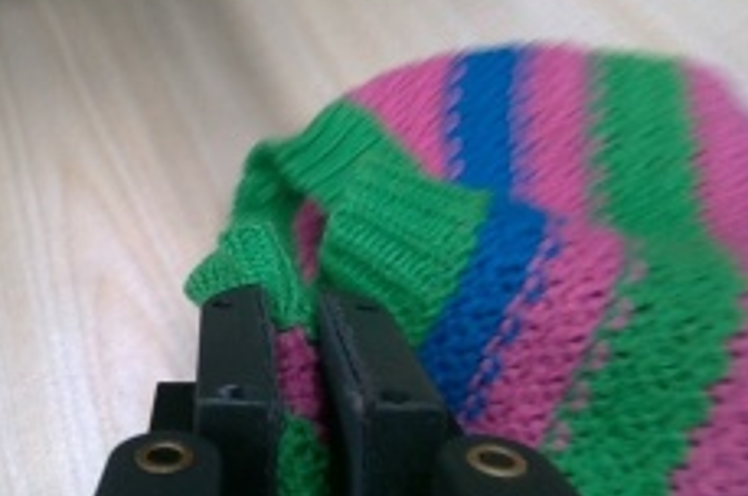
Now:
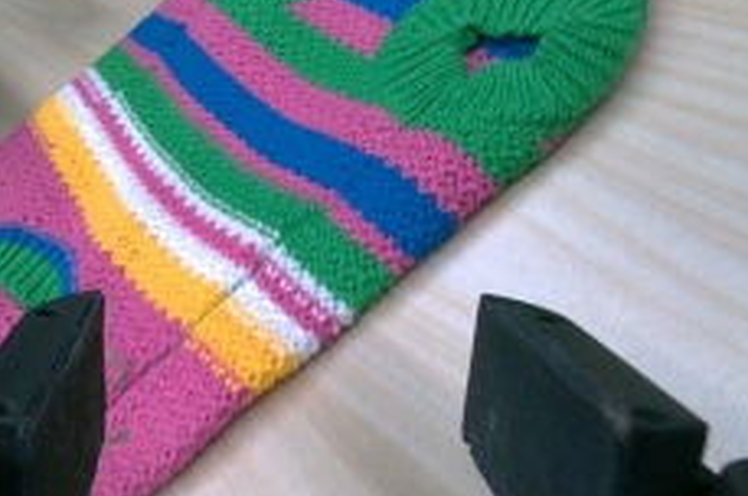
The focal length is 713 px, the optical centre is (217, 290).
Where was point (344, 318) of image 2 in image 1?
out of view
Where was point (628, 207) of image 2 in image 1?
out of view
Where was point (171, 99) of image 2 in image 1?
out of view
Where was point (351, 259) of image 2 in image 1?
out of view
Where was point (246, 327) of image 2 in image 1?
out of view
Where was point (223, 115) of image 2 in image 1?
out of view
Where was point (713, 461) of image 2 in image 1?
out of view
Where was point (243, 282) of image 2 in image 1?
out of view
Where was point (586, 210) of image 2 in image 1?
out of view
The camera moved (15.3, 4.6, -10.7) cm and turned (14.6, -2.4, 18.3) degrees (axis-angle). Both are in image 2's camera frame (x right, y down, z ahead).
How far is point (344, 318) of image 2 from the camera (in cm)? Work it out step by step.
In image 1: out of view, so can't triangulate
Depth ≈ 17.1 cm
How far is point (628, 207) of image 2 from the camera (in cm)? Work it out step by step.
In image 1: out of view, so can't triangulate
Depth ≈ 15.8 cm
